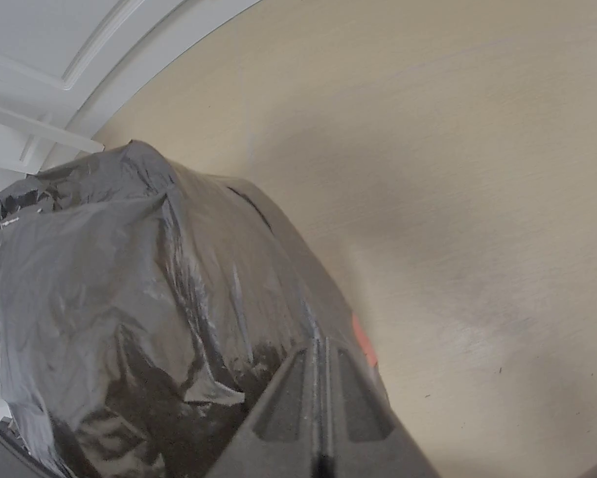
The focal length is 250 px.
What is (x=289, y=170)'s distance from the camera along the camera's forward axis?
28.4 centimetres

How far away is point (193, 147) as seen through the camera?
1.162ft

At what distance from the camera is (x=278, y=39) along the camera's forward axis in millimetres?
298

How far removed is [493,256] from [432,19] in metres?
0.274

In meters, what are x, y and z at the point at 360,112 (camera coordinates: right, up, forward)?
(0.067, 0.135, 0.248)

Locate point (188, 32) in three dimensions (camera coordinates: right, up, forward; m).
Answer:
(-0.207, 0.364, 0.350)

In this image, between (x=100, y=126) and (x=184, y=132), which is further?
(x=100, y=126)

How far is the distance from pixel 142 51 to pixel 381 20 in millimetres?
428

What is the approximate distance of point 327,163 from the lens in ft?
0.867

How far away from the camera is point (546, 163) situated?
0.166m

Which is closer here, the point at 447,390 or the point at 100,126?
the point at 447,390

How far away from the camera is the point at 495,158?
189 mm

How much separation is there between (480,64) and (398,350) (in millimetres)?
307

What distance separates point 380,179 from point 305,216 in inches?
3.49

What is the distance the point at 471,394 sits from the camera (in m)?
0.193

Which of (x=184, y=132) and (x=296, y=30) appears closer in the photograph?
(x=296, y=30)

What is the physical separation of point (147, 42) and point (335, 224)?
47.1 centimetres

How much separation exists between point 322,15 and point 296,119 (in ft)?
0.551

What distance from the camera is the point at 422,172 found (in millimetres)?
220

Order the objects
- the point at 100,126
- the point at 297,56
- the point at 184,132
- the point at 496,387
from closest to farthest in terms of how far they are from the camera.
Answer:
the point at 496,387 → the point at 297,56 → the point at 184,132 → the point at 100,126

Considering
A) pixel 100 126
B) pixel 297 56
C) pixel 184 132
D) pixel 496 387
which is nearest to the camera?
pixel 496 387

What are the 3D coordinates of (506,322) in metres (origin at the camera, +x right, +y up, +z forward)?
(0.186, -0.080, 0.184)

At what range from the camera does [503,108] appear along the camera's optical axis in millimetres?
182
